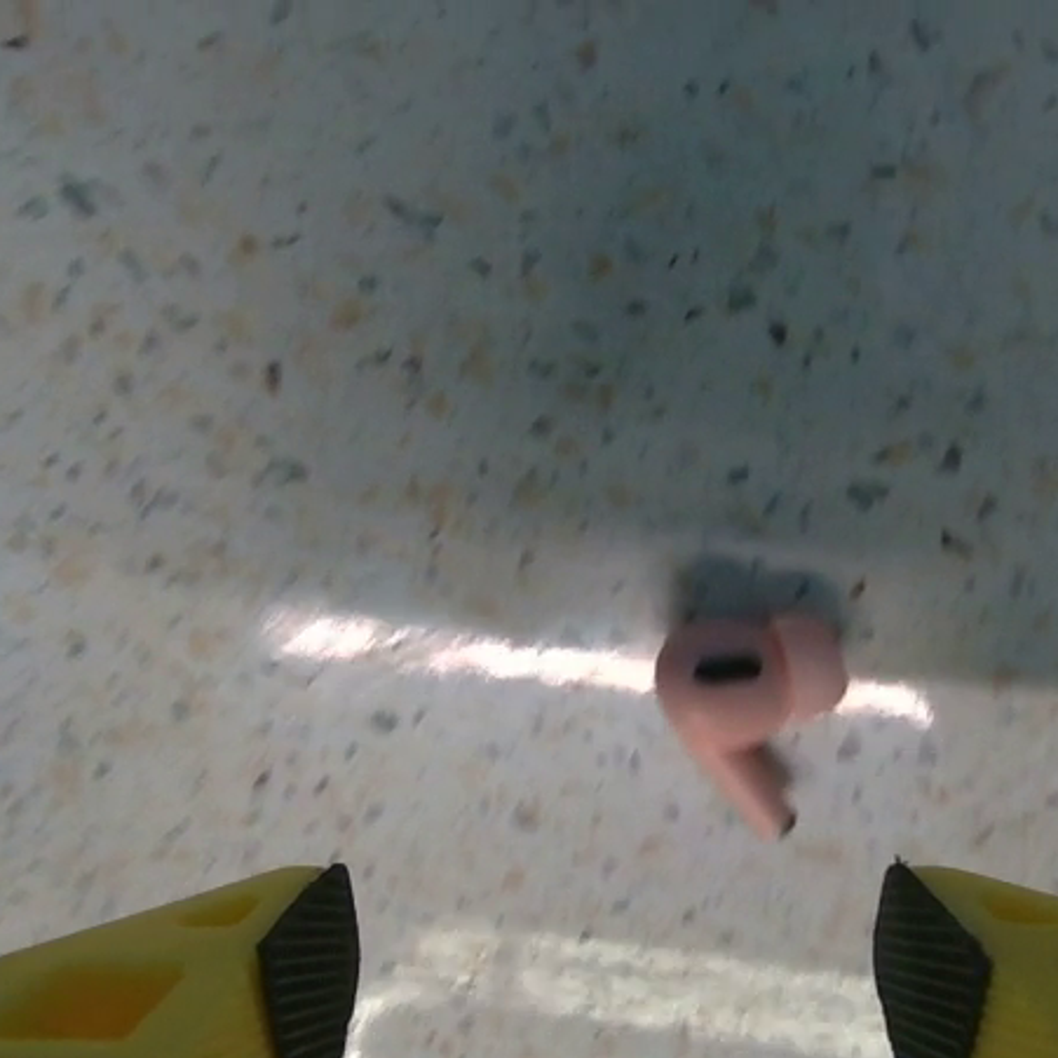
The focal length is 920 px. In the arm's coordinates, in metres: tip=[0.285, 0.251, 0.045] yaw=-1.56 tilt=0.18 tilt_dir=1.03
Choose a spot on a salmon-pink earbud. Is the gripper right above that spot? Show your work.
Salmon-pink earbud: at (735, 681)
Going straight down, the gripper lands at: (650, 748)
Gap right in the picture ~ 0.011 m
Gap up in the picture ~ 0.016 m
Picture right, in the arm's axes = (cos(yaw), sin(yaw)) = (cos(-1.56), sin(-1.56)) = (0.011, -1.000)
Picture up, in the arm's axes = (-sin(yaw), cos(yaw)) = (1.000, 0.011)
Move = gap right * picture right + gap up * picture up = 0.011 * (0.011, -1.000) + 0.016 * (1.000, 0.011) = (0.016, -0.011) m
Goal = tip + move = (0.285, 0.251) + (0.016, -0.011) = (0.301, 0.240) m
Length of the move = sqrt(0.016**2 + (-0.011)**2) = 0.019 m
Lined up (within 0.02 m)? 0.019 < 0.02, so yes
